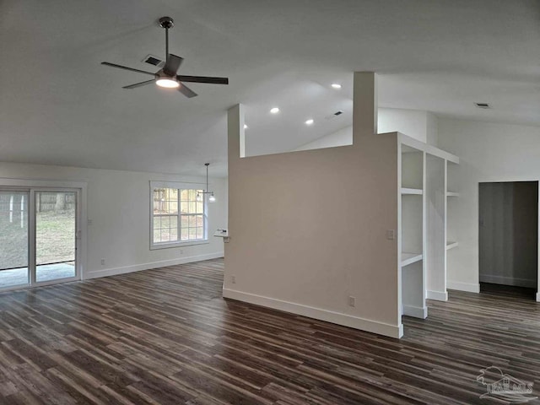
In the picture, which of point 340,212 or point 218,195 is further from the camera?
point 218,195

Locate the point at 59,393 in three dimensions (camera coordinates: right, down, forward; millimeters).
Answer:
(-1792, 1627, 2859)

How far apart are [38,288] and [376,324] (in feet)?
20.4

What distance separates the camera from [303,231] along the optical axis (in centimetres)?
489

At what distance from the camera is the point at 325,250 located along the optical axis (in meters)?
4.64

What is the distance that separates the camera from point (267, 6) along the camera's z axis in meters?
2.70

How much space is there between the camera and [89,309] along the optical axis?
5164 millimetres

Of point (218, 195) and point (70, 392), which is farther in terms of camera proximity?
point (218, 195)

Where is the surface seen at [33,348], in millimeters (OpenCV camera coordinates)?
(-2651, 1630, 3762)

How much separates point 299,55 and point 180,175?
239 inches

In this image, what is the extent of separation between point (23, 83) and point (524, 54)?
16.8 ft

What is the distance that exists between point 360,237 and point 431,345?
1.44 m

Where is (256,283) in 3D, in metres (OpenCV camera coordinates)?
(-0.23, 1.31, 5.45)

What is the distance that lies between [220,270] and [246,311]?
3.30m

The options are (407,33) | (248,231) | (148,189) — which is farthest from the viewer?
(148,189)

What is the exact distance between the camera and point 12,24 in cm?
300

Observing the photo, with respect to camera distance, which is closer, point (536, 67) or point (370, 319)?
point (536, 67)

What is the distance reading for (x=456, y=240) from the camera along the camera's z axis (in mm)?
6281

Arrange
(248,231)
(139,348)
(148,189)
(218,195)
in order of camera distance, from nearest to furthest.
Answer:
(139,348)
(248,231)
(148,189)
(218,195)

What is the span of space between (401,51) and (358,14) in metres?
0.87

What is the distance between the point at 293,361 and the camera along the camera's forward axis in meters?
3.40

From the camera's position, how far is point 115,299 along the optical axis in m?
5.71

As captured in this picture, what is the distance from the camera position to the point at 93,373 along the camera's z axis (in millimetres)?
3188
